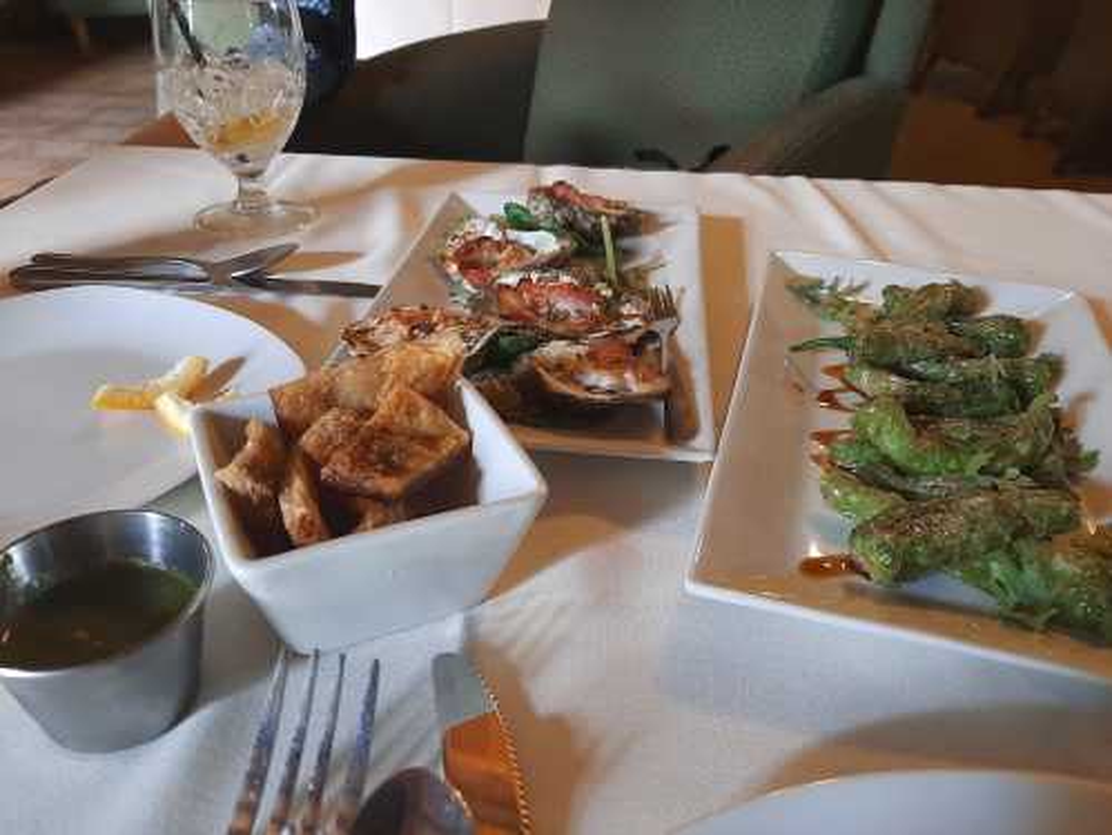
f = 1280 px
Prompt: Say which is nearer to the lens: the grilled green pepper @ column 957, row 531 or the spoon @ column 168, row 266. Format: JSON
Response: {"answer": "grilled green pepper"}

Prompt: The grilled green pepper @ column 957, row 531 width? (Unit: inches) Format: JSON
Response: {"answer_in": 1.0}

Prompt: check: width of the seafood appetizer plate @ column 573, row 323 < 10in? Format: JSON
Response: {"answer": true}

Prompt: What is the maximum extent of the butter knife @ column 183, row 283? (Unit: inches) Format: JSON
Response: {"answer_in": 8.0}

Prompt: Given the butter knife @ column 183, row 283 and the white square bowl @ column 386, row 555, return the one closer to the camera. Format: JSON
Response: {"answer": "white square bowl"}

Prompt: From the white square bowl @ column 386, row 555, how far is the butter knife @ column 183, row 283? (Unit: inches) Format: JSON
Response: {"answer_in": 12.2}

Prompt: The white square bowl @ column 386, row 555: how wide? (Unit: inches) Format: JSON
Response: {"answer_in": 4.5}

